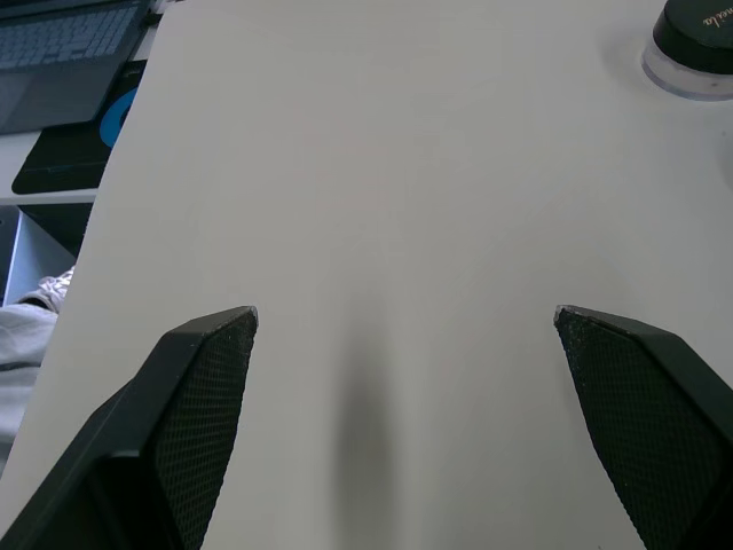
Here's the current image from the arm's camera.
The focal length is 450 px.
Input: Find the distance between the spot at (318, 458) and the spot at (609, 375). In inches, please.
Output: approx. 3.9 inches
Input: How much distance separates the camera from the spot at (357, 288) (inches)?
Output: approx. 7.1 inches
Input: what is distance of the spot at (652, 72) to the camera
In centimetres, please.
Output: approx. 21.1 centimetres
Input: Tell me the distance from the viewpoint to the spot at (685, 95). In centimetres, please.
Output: approx. 20.5 centimetres
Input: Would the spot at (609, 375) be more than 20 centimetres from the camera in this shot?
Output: no
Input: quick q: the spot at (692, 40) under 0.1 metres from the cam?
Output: no
